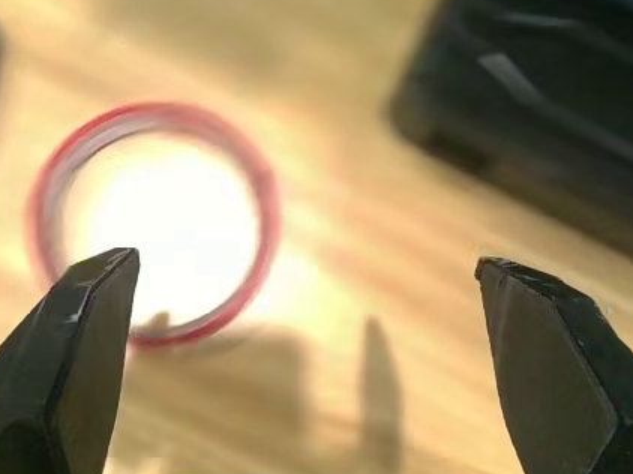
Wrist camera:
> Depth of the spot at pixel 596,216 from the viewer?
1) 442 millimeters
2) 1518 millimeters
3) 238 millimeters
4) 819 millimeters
3
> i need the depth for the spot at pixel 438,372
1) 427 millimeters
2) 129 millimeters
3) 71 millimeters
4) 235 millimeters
4
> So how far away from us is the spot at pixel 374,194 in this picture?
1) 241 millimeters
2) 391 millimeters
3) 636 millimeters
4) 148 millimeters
1
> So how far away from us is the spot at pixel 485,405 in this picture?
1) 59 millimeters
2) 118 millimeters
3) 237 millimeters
3
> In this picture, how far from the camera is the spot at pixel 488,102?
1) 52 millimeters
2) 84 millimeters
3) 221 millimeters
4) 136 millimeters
3
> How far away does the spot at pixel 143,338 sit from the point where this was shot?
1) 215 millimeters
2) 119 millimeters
1
